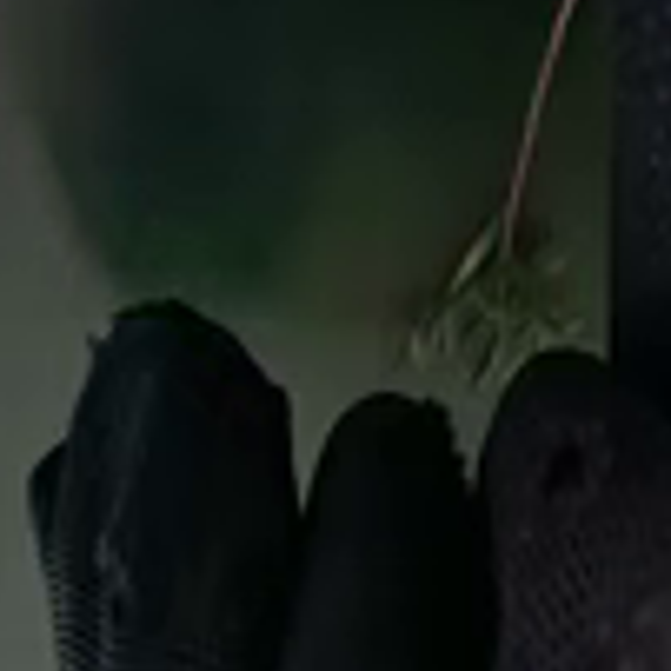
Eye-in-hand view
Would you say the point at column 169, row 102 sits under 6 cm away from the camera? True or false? false
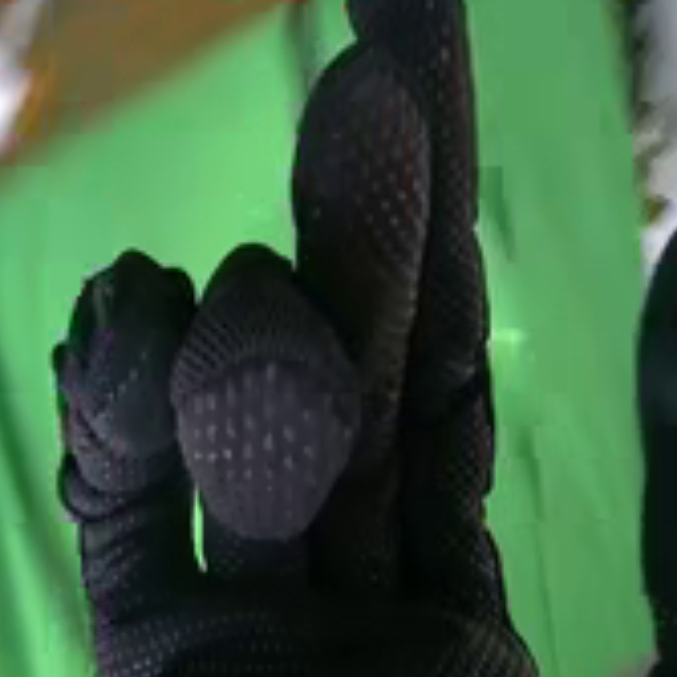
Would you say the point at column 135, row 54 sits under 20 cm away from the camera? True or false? false
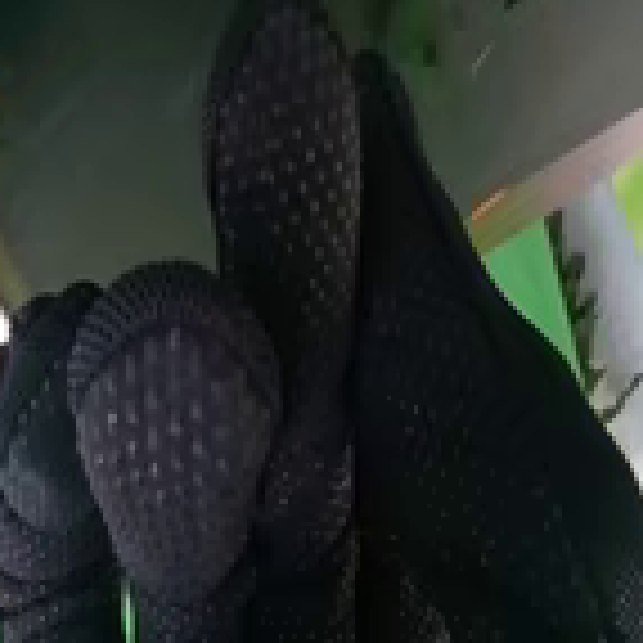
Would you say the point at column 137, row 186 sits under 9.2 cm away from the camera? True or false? false
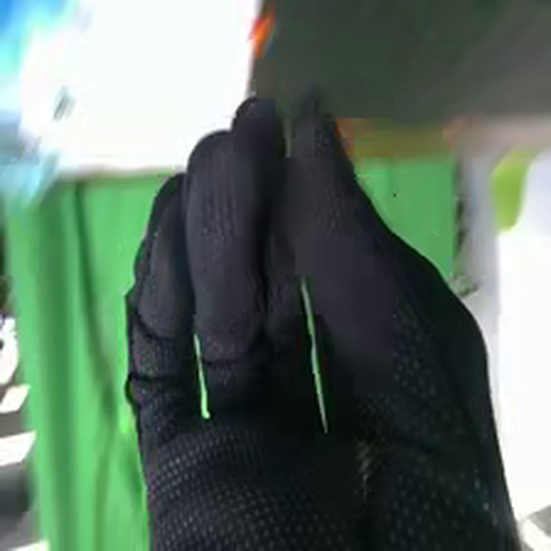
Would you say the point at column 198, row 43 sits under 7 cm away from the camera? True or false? false
